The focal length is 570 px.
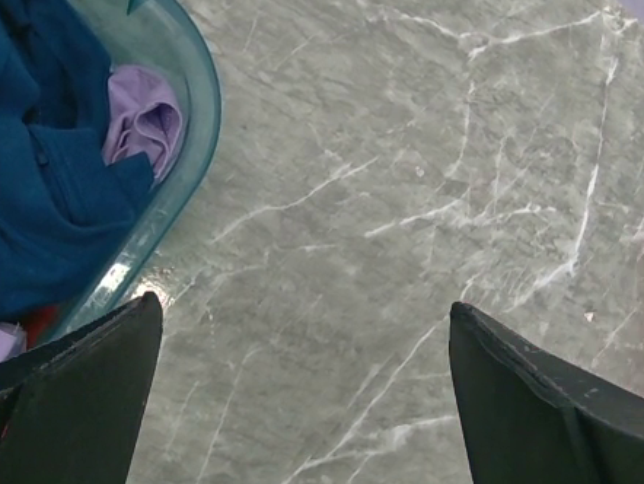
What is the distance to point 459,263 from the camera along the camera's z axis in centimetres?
40.5

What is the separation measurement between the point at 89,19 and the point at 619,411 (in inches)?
12.03

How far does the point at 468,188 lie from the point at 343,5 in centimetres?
16.1

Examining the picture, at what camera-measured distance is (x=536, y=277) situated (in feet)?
1.403

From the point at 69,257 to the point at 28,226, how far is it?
0.066 feet

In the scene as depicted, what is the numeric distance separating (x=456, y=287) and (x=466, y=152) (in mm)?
103

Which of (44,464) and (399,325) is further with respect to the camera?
(399,325)

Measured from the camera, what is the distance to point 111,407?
0.117 m

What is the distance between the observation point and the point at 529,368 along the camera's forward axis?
98 mm

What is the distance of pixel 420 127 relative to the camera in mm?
415

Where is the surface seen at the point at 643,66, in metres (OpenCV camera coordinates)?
(0.295, -0.161, 0.517)

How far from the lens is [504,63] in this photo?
0.457 m

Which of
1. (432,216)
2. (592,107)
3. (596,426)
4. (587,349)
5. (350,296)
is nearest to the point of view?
(596,426)

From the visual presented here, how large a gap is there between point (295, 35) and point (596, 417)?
1.188 ft

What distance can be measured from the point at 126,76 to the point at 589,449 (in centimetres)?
29.4

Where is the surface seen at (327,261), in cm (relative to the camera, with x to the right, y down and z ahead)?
(0.3, 1.3, 36.9)

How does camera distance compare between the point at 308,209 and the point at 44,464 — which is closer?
the point at 44,464

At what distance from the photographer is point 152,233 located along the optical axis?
254 mm

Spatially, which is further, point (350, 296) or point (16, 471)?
point (350, 296)

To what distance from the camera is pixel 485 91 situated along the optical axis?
1.458ft

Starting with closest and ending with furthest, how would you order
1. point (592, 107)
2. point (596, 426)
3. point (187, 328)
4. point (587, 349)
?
point (596, 426)
point (187, 328)
point (587, 349)
point (592, 107)

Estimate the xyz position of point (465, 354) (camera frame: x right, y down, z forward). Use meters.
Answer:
(0.034, 0.027, 0.134)

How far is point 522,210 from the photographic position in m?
0.434
